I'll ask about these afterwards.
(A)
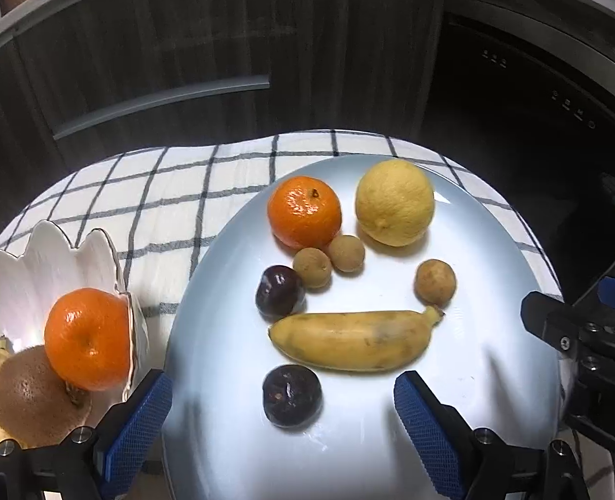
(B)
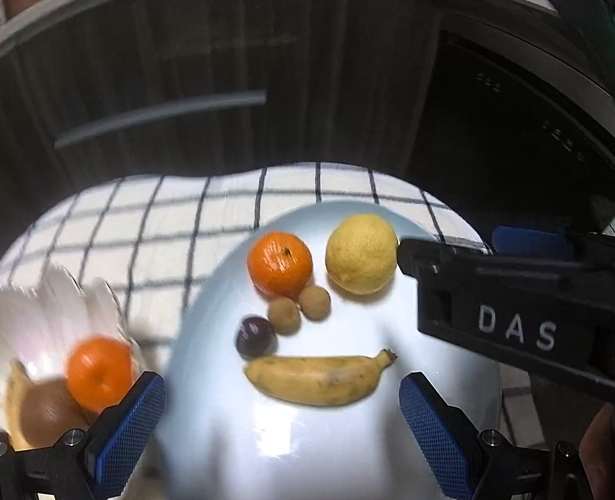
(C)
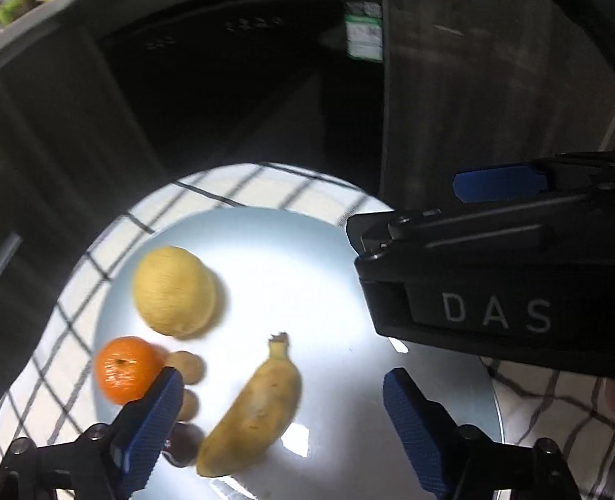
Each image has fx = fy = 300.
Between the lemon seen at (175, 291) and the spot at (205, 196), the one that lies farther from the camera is the spot at (205, 196).
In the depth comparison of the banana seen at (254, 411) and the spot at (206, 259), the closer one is the banana seen at (254, 411).
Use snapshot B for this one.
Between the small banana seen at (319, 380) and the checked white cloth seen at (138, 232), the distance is 0.23 metres.
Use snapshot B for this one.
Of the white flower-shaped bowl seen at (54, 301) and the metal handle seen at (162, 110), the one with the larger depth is the metal handle.
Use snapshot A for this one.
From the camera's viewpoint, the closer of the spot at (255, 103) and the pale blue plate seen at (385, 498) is the pale blue plate seen at (385, 498).
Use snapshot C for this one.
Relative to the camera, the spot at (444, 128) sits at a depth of 0.38 metres.
